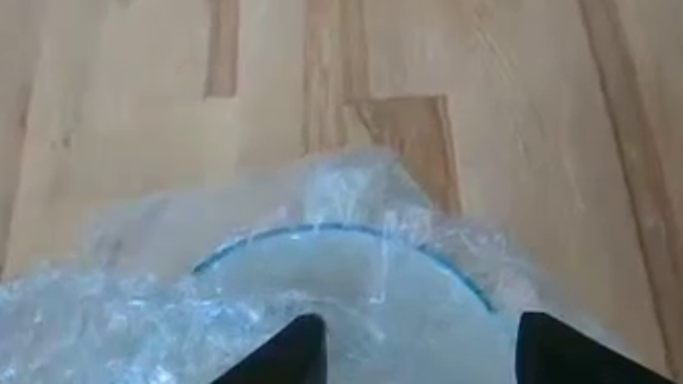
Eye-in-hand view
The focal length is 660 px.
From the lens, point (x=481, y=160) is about 28.0 cm away.
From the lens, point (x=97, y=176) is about 27.5 cm away.
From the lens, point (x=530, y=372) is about 9.6 cm away.
